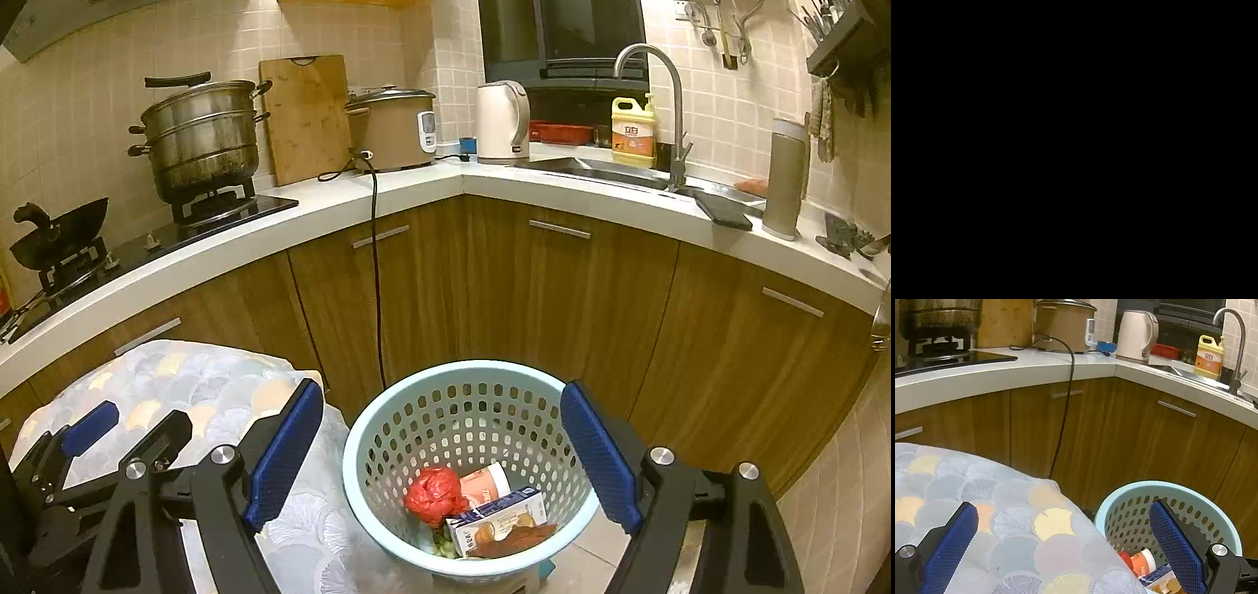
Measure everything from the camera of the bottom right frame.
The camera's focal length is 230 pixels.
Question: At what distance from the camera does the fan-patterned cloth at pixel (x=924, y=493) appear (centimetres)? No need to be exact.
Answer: about 24 cm

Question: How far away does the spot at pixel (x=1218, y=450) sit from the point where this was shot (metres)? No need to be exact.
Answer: about 0.64 m

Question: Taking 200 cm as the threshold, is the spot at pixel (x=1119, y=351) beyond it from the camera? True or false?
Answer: false

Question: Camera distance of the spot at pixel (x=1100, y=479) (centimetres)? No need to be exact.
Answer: about 102 cm

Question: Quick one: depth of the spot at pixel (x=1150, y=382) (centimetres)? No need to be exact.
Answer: about 73 cm

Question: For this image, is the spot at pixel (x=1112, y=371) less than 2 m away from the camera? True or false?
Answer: true

